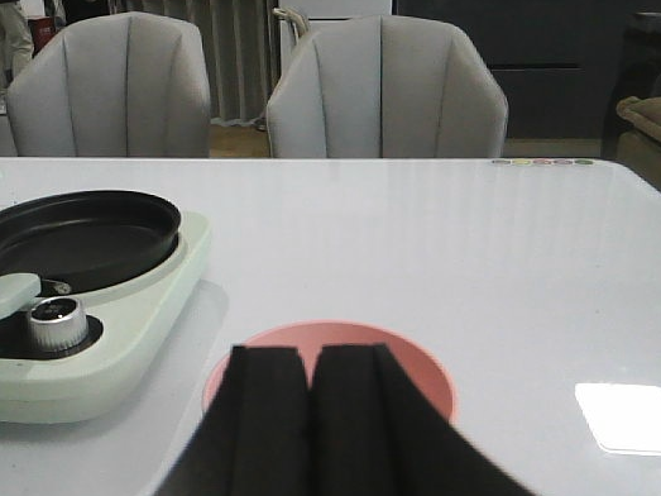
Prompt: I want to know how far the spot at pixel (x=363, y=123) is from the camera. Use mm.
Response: 1381 mm

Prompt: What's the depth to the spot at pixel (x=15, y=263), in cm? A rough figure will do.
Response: 47 cm

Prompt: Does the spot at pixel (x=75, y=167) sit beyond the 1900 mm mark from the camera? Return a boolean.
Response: false

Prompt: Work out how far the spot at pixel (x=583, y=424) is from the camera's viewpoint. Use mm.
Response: 397 mm

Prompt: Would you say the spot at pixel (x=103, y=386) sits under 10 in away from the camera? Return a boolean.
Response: false

